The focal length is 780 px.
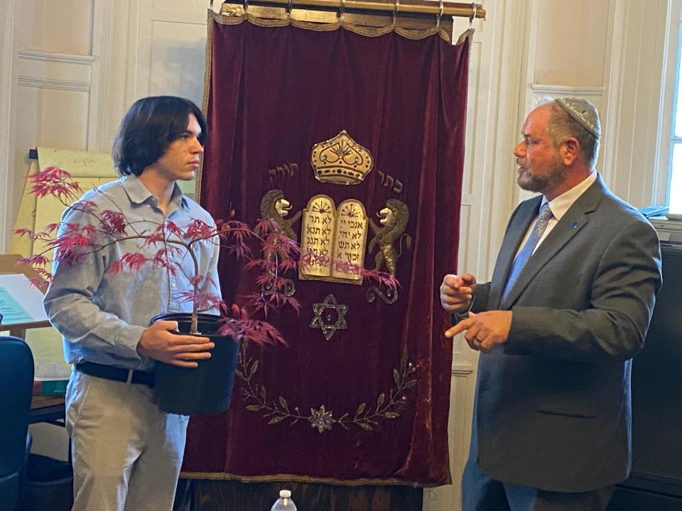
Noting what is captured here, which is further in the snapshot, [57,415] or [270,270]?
[57,415]

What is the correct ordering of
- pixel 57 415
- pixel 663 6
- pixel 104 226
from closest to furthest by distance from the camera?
pixel 104 226 → pixel 57 415 → pixel 663 6

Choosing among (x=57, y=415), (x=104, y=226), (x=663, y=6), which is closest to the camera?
(x=104, y=226)

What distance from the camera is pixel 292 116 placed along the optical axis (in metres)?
2.80

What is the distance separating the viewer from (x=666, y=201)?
3244 millimetres

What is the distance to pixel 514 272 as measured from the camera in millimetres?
2148

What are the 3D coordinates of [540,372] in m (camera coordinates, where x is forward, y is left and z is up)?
(1.98, -0.51, -0.30)

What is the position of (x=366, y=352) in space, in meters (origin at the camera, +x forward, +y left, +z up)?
(2.84, -0.09, -0.35)

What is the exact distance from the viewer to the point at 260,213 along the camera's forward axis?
2.81m

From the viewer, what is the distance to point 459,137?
9.30 ft

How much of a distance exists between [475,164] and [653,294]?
56.8 inches

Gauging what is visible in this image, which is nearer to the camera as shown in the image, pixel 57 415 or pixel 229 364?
pixel 229 364

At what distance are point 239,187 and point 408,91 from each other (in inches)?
27.8

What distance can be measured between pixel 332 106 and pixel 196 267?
1.08m

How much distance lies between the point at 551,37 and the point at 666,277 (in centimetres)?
120

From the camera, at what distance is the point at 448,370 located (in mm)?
2879

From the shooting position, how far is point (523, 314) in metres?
1.87

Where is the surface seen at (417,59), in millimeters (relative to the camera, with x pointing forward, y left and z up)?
(2826, -277, 709)

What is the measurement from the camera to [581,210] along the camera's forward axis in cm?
204

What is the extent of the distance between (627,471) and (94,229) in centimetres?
148

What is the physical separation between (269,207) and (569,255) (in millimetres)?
1186

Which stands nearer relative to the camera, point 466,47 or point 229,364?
point 229,364

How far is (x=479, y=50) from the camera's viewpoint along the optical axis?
3252 mm
